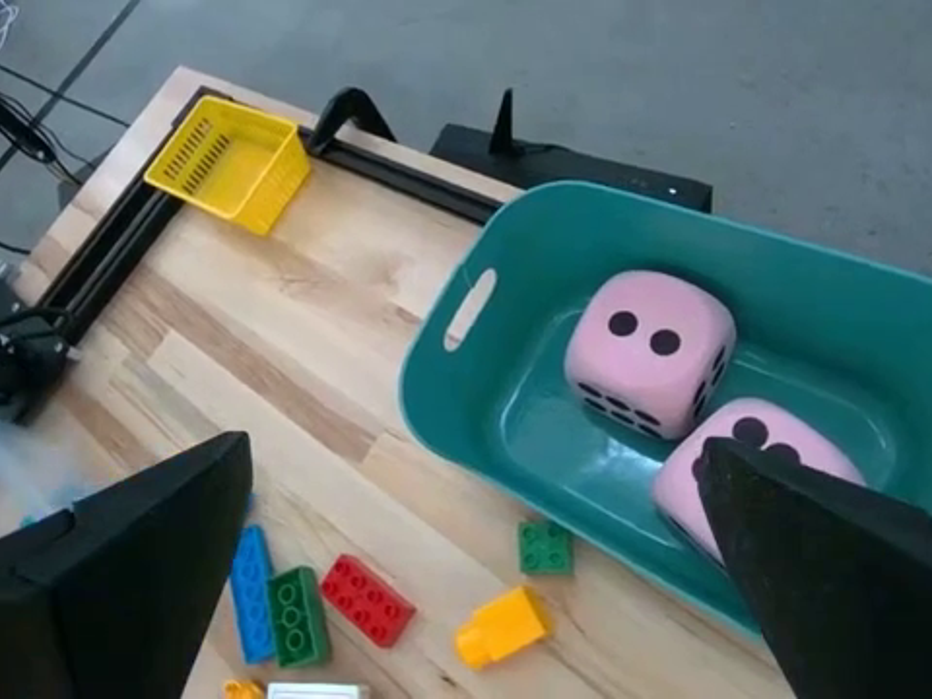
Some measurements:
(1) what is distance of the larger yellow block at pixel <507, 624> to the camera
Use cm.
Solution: around 38.6 centimeters
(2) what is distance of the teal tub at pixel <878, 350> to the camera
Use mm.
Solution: around 347 millimeters
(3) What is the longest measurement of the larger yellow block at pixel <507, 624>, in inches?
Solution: around 2.4 inches
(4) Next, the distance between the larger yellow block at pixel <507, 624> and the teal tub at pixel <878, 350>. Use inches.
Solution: around 10.4 inches
